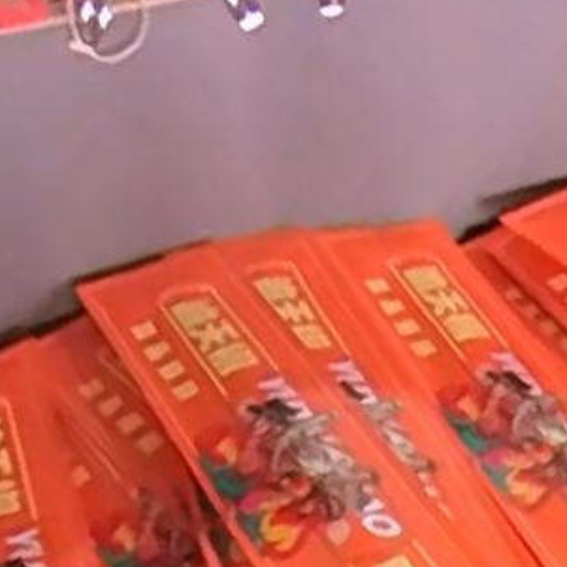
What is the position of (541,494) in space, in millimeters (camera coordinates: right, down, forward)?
(107, 88, 547)

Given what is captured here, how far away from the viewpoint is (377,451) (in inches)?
21.15

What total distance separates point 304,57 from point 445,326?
0.471ft

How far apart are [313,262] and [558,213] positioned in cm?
13.6

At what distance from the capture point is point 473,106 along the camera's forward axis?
0.70 metres

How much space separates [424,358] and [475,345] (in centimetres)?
2.9

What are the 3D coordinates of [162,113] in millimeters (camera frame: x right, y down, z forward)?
(-56, -79, 640)

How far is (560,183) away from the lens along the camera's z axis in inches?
28.73

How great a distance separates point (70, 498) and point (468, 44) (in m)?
0.30

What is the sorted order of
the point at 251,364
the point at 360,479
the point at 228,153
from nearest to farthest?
the point at 360,479 < the point at 251,364 < the point at 228,153

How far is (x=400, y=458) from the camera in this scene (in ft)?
1.75

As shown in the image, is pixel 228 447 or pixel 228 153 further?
pixel 228 153

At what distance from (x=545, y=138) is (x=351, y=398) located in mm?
235

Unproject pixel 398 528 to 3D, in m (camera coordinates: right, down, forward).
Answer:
(0.043, 0.091, 0.493)

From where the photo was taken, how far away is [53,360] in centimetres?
65.1

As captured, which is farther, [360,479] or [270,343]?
[270,343]

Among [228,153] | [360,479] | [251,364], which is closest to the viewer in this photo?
[360,479]

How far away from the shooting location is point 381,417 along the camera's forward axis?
56.1 centimetres

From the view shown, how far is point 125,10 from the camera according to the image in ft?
1.96

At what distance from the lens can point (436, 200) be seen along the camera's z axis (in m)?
0.73

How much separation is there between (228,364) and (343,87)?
0.16 metres

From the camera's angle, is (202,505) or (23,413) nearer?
(202,505)

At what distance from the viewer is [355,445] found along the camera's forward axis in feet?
1.77
